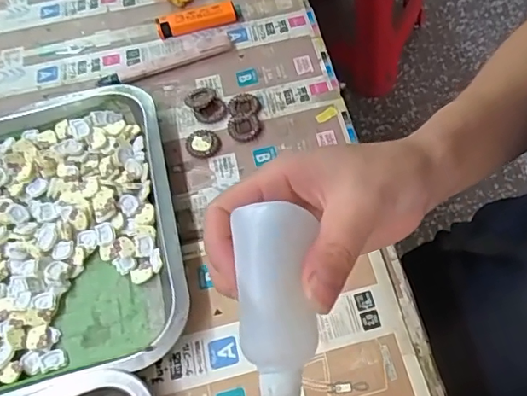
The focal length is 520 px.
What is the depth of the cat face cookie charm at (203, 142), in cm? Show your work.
Edge pixels: (185, 144), (221, 144)
Real size ≈ 3.2 cm
Size in pixels = 221 − 185 = 36 px
Distance from the camera = focal length × real size ÷ size in pixels = 520 × 3.2 ÷ 36 = 46.2 cm
